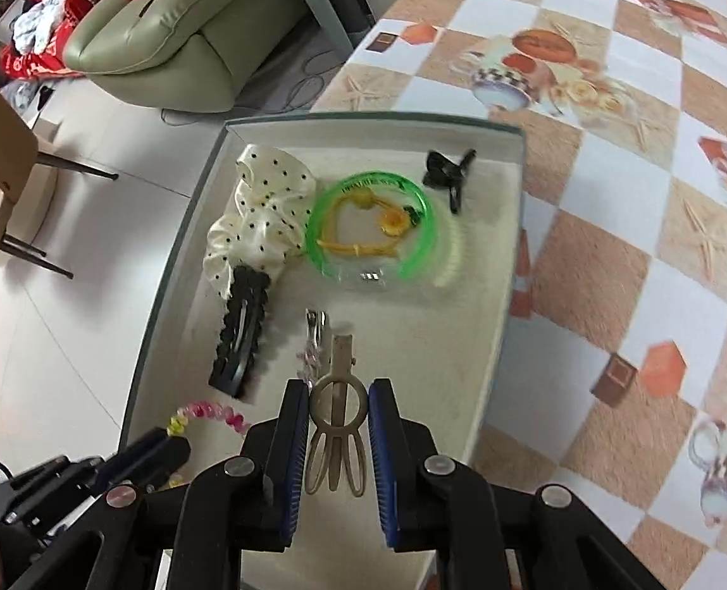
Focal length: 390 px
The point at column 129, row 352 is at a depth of 103.2 centimetres.
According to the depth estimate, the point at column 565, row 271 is 19.6 centimetres from the camera.
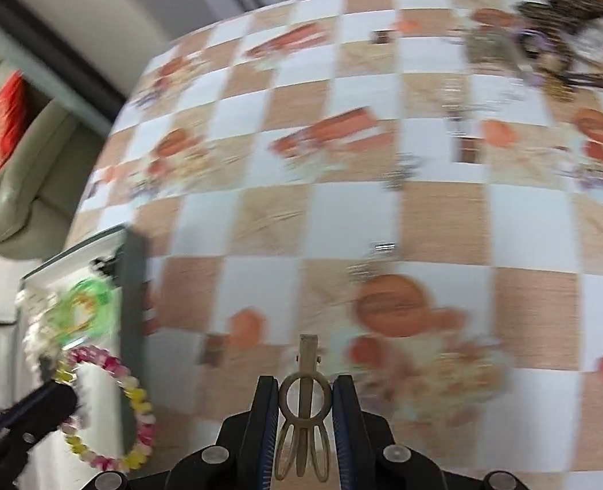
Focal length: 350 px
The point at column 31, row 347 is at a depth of 28.1 centimetres.
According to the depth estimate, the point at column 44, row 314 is 29.5 centimetres from the camera.
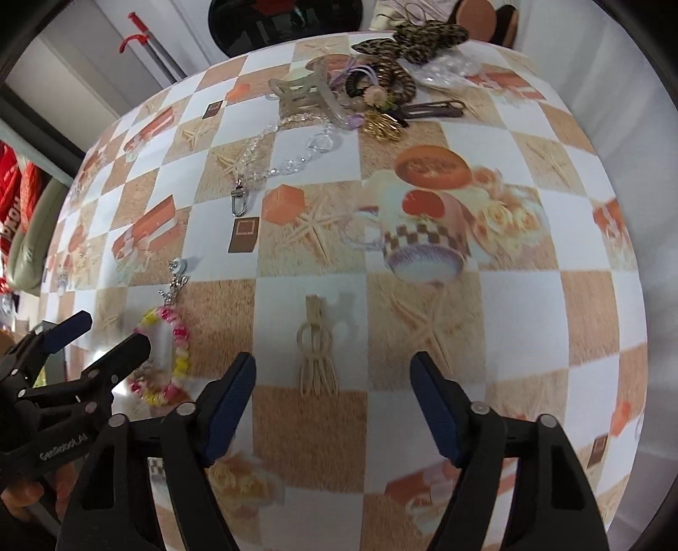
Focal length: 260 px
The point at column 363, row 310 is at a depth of 13.9 centimetres.
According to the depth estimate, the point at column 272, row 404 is 13.5 centimetres from the camera.
